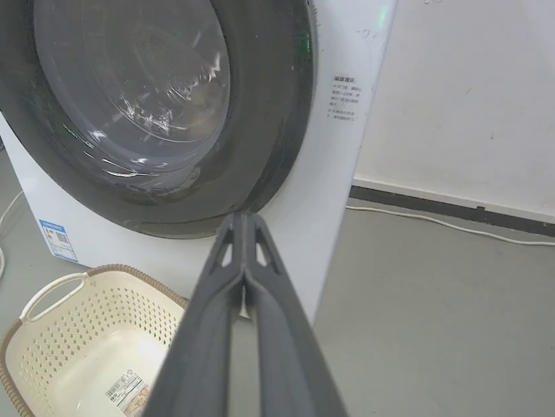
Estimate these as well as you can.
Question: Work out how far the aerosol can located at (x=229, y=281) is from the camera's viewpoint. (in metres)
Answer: not in frame

Question: How far does the point at (x=496, y=7) lie from the point of view of this shot (metres)?
Answer: 0.728

Question: Looking at this photo, is the point at (x=251, y=206) or the door located at (x=271, y=99) farther from where the picture was taken?
Answer: point at (x=251, y=206)

